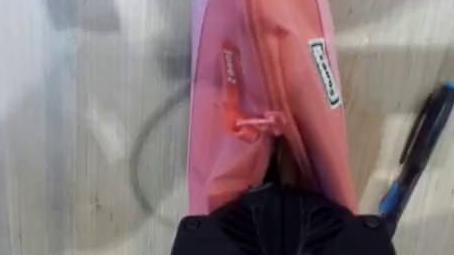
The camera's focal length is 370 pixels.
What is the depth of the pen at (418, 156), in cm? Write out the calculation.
Physical size ≈ 1.5 cm
Edge pixels: (404, 150), (427, 160)
Size in pixels = √((427 − 404)² + (160 − 150)²) = 25 px
Distance = focal length × physical size / size in pixels = 370 × 1.5 / 25 = 22.2 cm
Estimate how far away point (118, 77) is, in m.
0.24
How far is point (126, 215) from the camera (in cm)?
27.5
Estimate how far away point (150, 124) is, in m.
0.25
